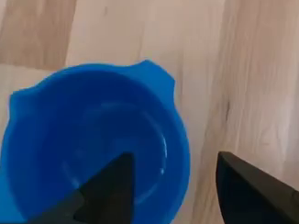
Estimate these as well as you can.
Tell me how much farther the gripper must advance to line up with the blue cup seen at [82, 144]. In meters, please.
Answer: The blue cup seen at [82, 144] is 0.051 m ahead.
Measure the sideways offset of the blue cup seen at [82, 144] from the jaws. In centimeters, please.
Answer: Roughly 4.8 cm to the left for the blue cup seen at [82, 144].
